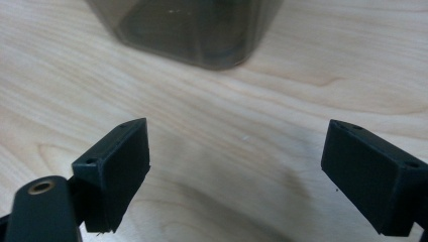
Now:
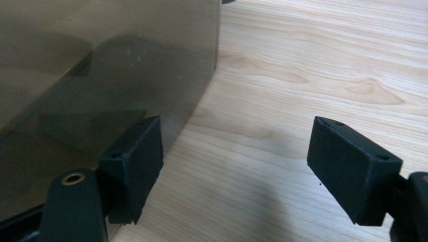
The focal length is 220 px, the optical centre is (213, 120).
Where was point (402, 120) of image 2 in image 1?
out of view
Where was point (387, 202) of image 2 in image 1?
on the gripper
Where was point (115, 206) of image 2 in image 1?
on the gripper
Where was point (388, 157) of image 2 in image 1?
on the gripper
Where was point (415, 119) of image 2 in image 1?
out of view
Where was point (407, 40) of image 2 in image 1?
out of view
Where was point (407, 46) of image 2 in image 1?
out of view
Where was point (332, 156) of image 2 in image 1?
on the gripper
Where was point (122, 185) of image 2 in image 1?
on the gripper
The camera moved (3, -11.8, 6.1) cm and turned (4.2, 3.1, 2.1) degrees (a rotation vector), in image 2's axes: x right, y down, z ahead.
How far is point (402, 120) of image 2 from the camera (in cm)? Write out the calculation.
Match in image 1: out of view, so can't triangulate
Depth by eye: about 14.9 cm
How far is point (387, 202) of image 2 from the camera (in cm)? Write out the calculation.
Match in image 1: it moves with the camera, so can't triangulate
Depth by eye: about 6.8 cm
